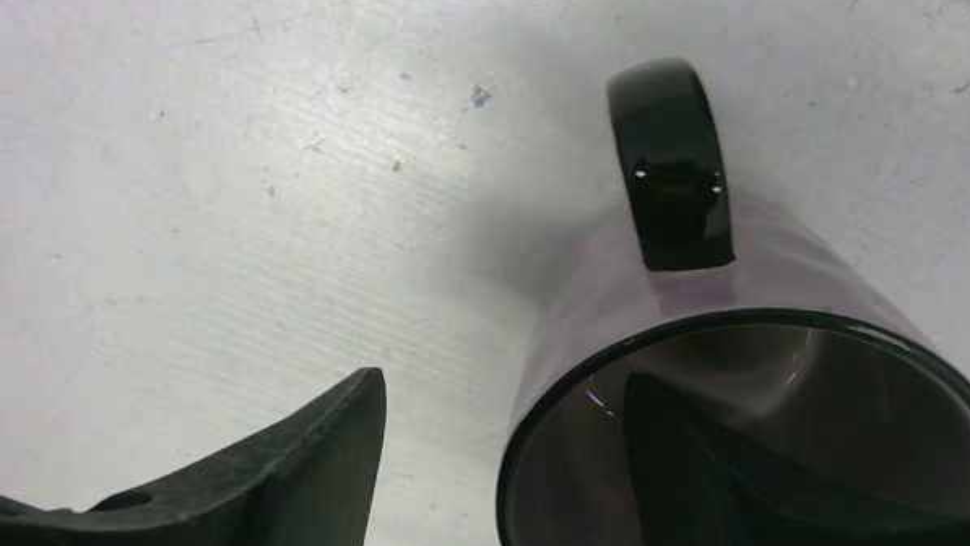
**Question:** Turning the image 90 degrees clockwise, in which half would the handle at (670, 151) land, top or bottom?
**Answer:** bottom

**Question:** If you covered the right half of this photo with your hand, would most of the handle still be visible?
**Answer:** no

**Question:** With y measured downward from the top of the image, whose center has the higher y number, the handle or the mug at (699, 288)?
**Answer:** the mug

